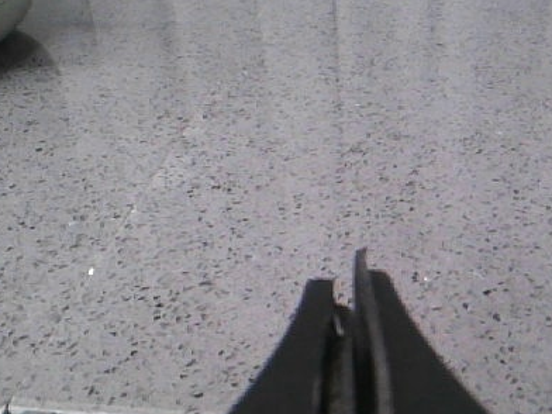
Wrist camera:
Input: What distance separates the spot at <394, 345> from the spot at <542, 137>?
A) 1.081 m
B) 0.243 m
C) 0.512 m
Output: B
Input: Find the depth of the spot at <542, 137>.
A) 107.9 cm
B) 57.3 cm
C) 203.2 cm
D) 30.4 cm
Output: D
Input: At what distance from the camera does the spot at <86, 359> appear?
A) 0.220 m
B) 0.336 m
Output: A
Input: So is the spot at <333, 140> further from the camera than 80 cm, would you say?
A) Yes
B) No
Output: B
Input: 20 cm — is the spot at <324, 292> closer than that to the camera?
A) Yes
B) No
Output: A
